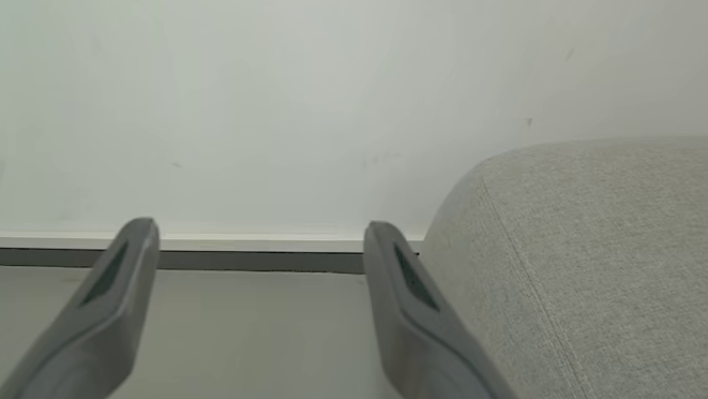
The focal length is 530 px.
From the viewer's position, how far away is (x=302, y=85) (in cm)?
66.3

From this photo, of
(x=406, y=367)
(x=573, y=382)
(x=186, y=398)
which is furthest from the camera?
(x=186, y=398)

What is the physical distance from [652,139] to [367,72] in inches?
12.56

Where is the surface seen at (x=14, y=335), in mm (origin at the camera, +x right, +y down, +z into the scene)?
(-489, 197, 680)

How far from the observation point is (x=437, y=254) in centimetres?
45.5

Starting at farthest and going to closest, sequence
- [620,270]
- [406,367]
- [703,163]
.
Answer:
[703,163], [620,270], [406,367]

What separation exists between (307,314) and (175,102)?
35.1 centimetres

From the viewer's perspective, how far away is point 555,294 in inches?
12.82

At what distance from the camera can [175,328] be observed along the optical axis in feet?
2.339

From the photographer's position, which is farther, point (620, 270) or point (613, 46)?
point (613, 46)

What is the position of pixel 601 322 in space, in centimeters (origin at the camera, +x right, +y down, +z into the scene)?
(12.9, 6.5, 29.9)

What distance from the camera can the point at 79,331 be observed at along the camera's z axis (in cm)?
7.4

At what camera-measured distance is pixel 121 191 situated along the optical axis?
2.412ft

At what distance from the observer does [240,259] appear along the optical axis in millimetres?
801

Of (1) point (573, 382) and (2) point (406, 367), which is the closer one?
(2) point (406, 367)

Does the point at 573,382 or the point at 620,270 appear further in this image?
the point at 620,270

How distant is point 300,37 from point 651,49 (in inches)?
16.14

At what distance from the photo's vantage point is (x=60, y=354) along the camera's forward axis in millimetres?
70

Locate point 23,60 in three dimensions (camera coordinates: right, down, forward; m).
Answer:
(-0.438, -0.186, 0.628)

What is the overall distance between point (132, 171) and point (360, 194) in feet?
1.088

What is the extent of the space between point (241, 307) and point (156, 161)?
24.7 centimetres

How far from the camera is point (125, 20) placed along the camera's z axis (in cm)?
61.1

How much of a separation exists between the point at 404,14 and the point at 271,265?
41.3 centimetres
